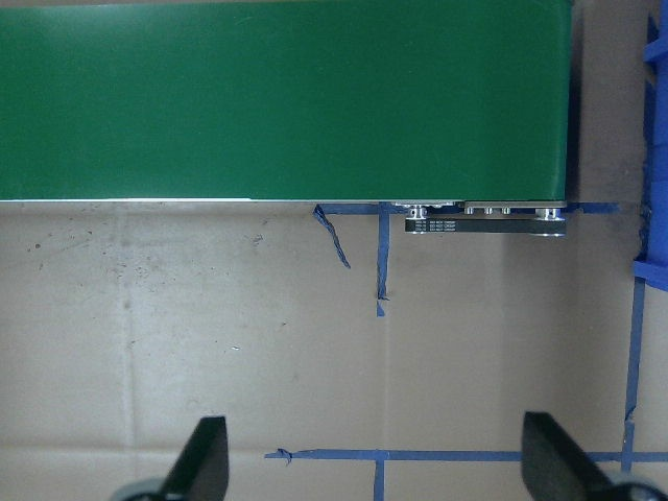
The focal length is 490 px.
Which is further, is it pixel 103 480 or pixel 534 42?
pixel 103 480

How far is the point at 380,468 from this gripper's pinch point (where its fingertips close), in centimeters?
35.4

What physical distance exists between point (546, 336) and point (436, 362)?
10.6 cm

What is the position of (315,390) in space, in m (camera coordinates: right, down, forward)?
(-0.020, 0.136, 0.470)

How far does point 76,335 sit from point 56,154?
0.601 ft

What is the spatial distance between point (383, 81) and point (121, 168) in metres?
0.22

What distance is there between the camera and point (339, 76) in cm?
37.4

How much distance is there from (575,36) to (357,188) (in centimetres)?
24.7

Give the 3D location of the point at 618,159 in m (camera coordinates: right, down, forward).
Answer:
(0.256, -0.083, 0.440)

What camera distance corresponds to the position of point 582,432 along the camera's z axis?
466mm

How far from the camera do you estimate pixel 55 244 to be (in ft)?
1.52

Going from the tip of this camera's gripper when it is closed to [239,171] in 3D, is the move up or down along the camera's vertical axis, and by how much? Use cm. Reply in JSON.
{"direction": "up", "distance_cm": 12.0}

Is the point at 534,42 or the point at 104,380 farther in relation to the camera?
the point at 104,380

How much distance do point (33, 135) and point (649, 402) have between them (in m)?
0.59

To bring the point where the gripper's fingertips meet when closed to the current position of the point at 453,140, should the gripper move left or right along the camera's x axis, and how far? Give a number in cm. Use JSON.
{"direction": "right", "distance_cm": 7.9}

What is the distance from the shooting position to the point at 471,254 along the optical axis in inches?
17.83

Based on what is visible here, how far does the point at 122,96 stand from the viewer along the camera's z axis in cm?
38.0

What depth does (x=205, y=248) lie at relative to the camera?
0.46 meters

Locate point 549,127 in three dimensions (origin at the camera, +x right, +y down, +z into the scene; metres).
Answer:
(0.164, -0.094, 0.373)

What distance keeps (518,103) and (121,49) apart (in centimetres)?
30.9

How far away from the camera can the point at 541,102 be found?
37.2 cm

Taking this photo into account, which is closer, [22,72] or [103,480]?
[22,72]

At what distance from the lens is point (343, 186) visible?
38.1cm

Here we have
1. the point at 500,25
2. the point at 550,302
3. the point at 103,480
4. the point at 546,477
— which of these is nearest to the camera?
the point at 546,477

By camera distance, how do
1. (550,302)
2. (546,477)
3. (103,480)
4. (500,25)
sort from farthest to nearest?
1. (103,480)
2. (550,302)
3. (500,25)
4. (546,477)

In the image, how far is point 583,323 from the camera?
0.46 m

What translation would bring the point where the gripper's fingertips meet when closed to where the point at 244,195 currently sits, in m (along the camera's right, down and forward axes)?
(-0.084, -0.101, 0.223)
